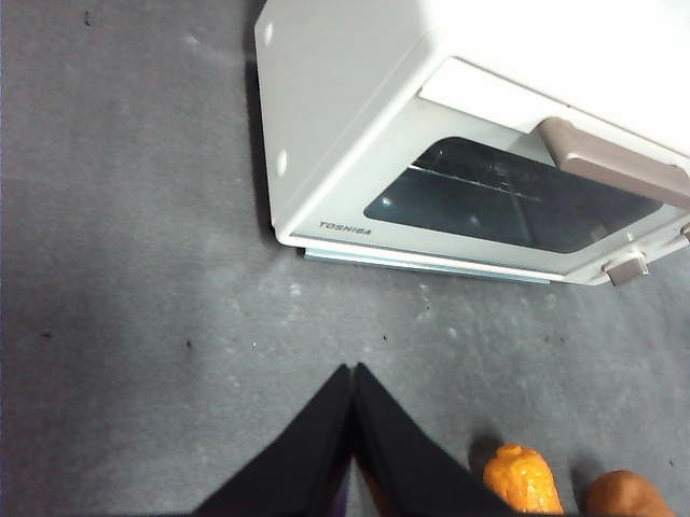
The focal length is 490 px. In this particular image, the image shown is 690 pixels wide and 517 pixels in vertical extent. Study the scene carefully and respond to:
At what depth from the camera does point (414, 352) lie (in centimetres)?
38.6

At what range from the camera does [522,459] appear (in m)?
0.346

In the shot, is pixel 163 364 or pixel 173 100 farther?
pixel 173 100

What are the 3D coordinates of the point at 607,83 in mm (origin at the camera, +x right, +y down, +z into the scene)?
(130, -90, 251)

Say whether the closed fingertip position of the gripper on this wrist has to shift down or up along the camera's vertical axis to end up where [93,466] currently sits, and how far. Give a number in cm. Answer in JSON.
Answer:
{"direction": "down", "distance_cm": 7.4}

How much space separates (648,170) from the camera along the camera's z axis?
28.3 centimetres

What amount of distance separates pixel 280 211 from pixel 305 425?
0.811 ft

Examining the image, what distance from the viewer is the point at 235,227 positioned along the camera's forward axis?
0.355 m

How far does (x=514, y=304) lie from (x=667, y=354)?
24.9 cm

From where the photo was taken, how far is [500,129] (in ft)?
0.847

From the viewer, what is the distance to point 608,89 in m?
0.251

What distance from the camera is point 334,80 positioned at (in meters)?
0.277

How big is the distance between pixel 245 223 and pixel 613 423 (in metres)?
0.396

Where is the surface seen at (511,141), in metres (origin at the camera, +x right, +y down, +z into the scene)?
(0.087, -0.064, 0.269)

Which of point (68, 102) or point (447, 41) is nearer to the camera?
point (447, 41)

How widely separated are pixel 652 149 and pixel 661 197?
1.16 inches

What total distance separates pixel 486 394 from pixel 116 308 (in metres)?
0.287

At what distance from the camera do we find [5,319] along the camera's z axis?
0.837 feet

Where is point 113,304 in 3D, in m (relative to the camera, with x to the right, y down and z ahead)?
(-0.139, 0.026, 0.286)

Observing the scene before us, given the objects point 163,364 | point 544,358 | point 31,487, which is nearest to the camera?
point 31,487

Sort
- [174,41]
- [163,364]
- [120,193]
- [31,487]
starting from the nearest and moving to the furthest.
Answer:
1. [31,487]
2. [163,364]
3. [120,193]
4. [174,41]

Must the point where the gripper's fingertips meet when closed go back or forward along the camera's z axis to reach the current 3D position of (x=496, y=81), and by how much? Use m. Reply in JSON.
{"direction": "forward", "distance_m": 0.099}

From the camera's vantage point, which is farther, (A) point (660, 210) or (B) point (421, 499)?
(A) point (660, 210)

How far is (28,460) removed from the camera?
0.764 feet

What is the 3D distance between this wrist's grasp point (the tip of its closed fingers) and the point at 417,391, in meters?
0.261

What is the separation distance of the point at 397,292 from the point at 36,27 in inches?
13.02

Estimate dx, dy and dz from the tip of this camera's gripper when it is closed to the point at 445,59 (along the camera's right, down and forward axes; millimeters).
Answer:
(38, -115, 86)
